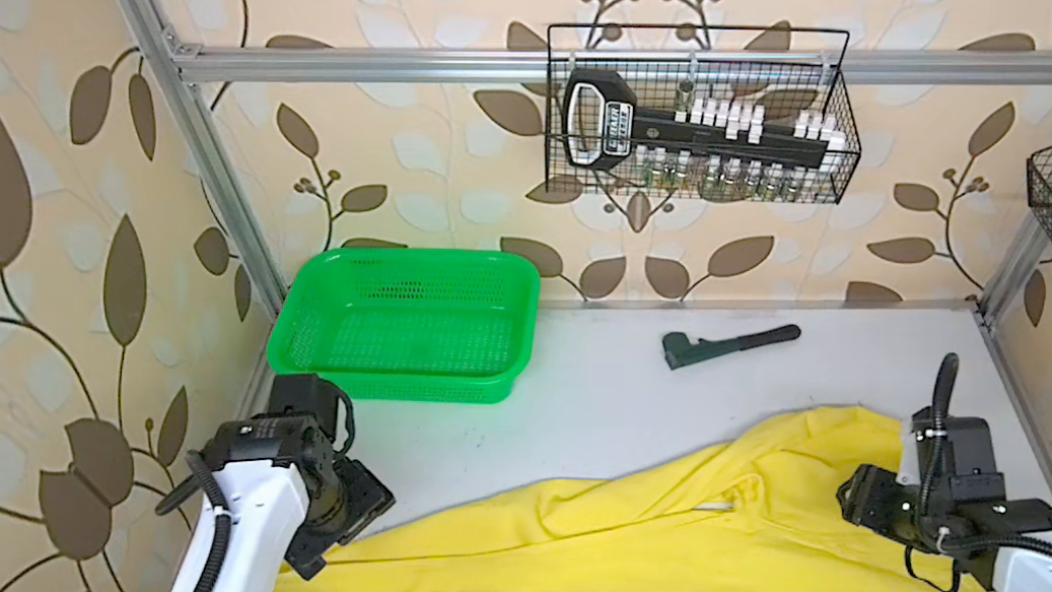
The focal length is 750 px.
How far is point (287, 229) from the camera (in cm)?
116.0
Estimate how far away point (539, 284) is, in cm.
114.7
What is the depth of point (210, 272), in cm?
107.3
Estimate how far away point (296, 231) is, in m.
1.16
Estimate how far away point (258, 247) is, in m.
1.16
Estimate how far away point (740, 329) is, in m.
1.20
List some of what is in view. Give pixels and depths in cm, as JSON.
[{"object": "green plastic basket", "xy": [368, 325], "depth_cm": 120.5}, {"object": "dark green pipe wrench", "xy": [679, 350], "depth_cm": 115.6}]
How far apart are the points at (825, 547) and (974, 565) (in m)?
0.33
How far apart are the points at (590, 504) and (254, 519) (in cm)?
52.7
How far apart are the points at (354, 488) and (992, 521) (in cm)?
58.5
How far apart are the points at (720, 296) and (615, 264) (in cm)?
19.4
